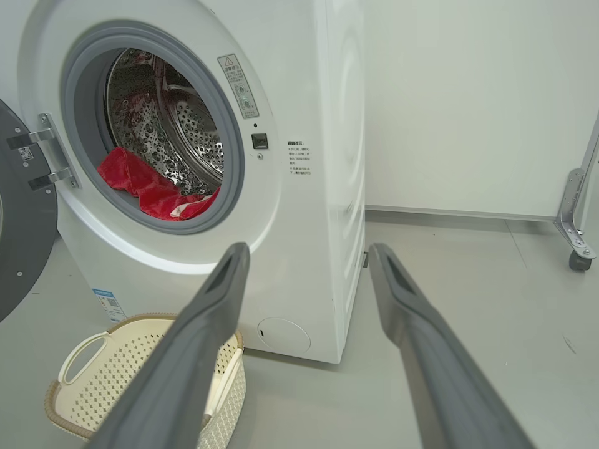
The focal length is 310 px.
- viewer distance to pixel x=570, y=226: 827 mm
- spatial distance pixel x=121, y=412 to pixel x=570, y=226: 1100 mm
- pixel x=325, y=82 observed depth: 386 mm
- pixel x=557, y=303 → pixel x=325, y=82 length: 706 mm
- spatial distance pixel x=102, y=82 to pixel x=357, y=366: 690 mm
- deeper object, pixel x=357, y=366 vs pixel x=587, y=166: Pixel x=587, y=166
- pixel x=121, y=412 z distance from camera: 55 mm
